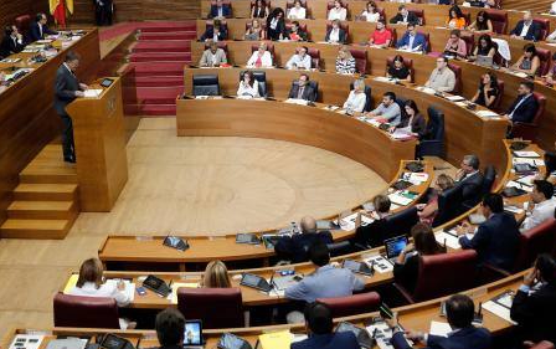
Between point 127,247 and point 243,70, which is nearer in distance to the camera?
point 127,247

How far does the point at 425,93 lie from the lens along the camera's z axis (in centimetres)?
928

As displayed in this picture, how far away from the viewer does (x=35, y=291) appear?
6.18 metres

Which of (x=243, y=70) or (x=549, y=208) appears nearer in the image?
(x=549, y=208)

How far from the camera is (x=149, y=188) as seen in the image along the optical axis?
28.0 ft

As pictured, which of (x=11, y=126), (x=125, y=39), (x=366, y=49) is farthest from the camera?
(x=125, y=39)

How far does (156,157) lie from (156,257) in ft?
14.3

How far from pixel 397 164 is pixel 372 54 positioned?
284 cm

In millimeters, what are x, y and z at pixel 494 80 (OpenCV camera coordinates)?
(2620, -1160, 8879)

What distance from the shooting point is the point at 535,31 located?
10555 mm

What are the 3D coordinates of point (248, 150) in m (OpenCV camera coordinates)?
(-0.42, -0.33, 9.87)

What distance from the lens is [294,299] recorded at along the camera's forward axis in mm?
4548

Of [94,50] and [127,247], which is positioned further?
[94,50]

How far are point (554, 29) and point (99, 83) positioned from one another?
6.94m

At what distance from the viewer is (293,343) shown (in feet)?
12.1

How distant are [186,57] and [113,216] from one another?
575 cm

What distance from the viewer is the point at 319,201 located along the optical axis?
8188mm

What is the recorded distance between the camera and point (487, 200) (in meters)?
5.27

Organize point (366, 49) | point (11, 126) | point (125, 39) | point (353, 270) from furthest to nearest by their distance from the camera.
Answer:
point (125, 39)
point (366, 49)
point (11, 126)
point (353, 270)

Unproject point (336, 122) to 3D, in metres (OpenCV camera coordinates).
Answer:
(0.78, -0.71, 9.57)

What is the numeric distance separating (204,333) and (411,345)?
3.74ft

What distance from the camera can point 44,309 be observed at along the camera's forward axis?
5.87 meters

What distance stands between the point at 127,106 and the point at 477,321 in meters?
7.47
